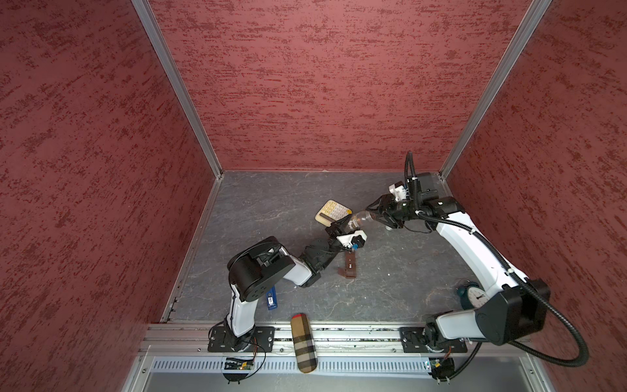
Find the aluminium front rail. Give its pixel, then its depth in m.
(303, 358), 0.705 m
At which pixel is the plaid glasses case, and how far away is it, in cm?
(304, 341), 72.6 cm
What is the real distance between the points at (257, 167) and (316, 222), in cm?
46.8
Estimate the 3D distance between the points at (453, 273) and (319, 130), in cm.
79.8
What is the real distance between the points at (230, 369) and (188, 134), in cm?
89.3
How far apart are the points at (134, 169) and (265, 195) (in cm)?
53.0
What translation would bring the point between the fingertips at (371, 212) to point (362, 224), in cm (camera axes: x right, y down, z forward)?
-2.9, 3.9, 0.0
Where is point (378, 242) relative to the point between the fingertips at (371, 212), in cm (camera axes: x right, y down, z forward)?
7.2, 13.7, 18.6
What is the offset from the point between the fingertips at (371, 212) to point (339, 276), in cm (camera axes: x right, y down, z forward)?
-9.9, 24.7, 8.8
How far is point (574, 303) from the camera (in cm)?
62.9
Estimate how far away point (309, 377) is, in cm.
69.8
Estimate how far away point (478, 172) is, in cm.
100.8
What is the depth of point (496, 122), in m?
0.908
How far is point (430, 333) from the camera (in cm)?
67.2
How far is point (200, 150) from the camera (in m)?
1.113
